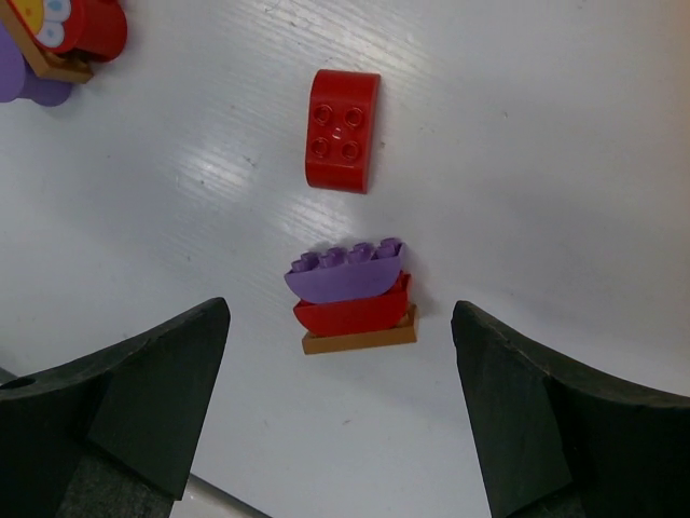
> Robot, is the red brick @ 343,130 under 4 cm from your finger tips?
no
